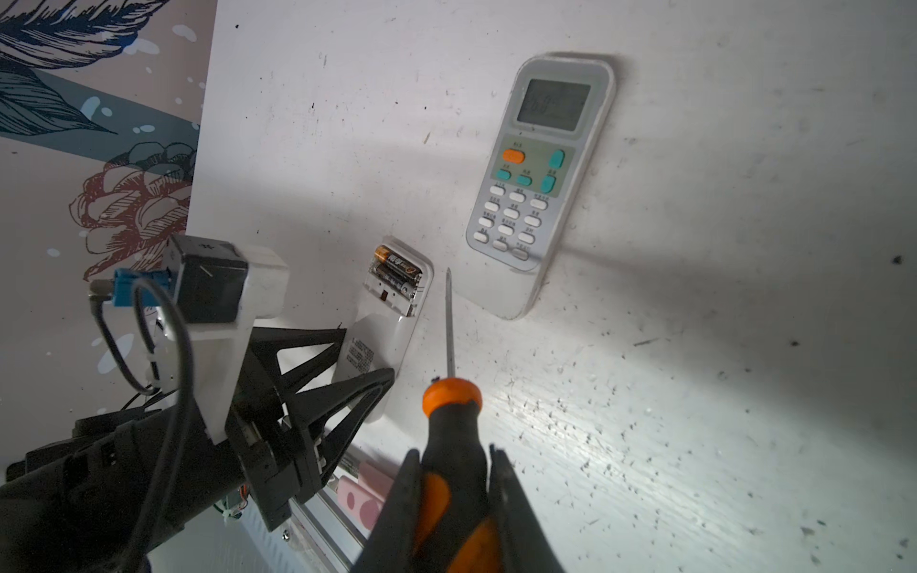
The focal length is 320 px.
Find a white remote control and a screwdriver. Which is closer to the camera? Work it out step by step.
White remote control: pixel (561, 96), depth ≈ 16.9 cm
Screwdriver: pixel (456, 540), depth ≈ 6.6 cm
Depths: 6.6 < 16.9
Answer: screwdriver
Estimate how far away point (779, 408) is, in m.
0.13
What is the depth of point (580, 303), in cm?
17.7
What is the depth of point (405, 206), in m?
0.25
